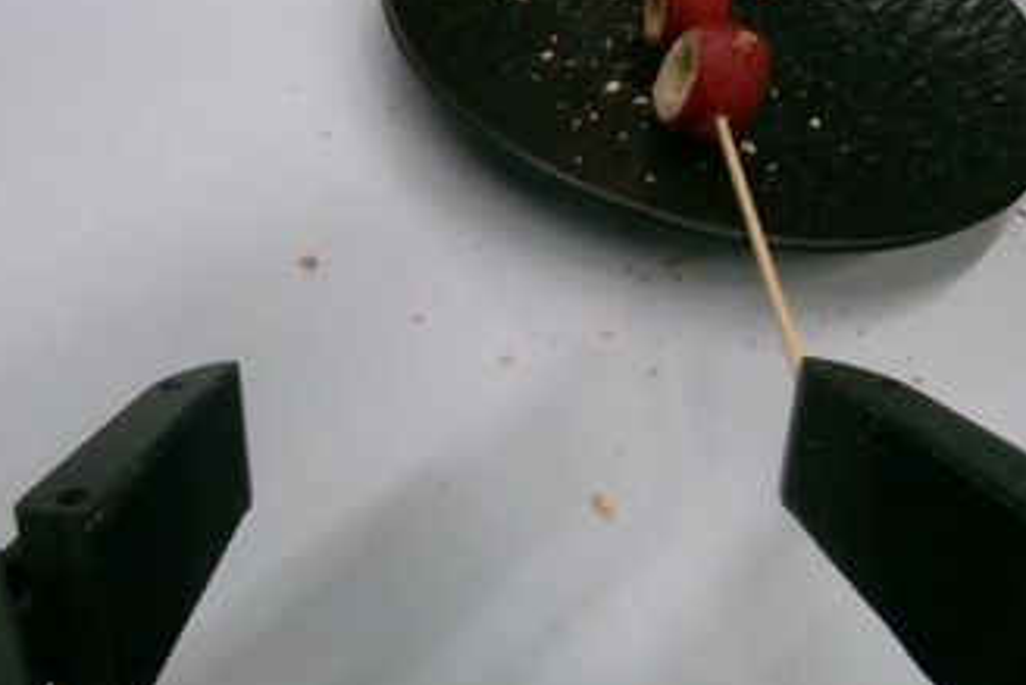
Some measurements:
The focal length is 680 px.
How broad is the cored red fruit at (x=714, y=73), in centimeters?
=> Something like 3.0 cm.
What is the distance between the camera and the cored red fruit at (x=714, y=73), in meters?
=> Depth: 0.176 m.
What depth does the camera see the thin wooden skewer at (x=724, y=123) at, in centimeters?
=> Around 17.9 cm.
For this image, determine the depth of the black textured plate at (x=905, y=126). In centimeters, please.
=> Close to 20.1 cm.
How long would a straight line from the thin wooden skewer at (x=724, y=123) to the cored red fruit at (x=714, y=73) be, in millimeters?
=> Looks like 13 mm.
